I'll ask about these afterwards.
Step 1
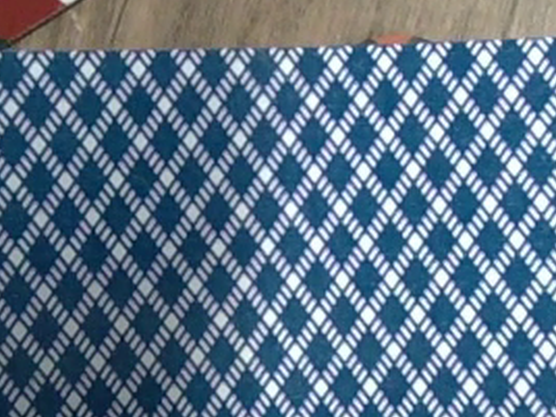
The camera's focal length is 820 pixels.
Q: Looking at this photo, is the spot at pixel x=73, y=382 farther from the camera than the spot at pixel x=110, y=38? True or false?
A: False
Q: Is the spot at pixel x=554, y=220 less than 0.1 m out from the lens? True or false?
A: True
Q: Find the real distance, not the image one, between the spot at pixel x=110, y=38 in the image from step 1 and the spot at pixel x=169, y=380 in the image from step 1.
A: 0.161 m
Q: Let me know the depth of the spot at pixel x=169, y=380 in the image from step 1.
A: 0.067 m
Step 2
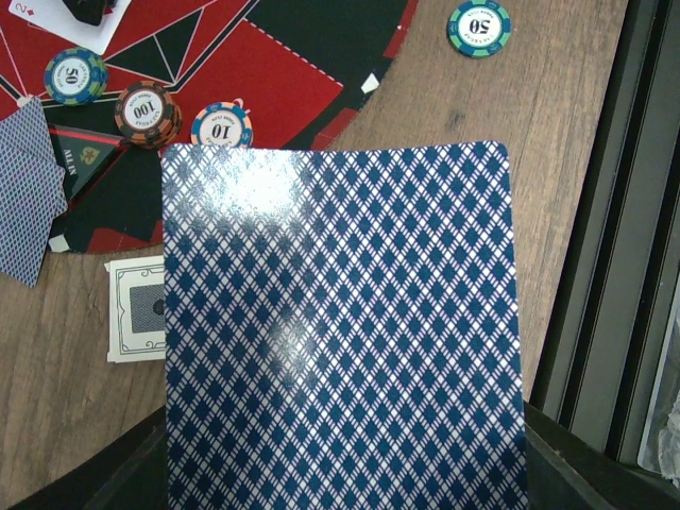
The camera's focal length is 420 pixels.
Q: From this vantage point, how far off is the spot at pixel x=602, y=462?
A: 0.061 m
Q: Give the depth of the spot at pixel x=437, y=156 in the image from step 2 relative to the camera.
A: 0.074 m
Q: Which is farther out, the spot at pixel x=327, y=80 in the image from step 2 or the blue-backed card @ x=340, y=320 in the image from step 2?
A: The spot at pixel x=327, y=80 in the image from step 2
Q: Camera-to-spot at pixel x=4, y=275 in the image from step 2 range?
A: 0.290 m
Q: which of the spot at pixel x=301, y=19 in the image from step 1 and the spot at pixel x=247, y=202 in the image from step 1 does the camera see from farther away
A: The spot at pixel x=301, y=19 in the image from step 1
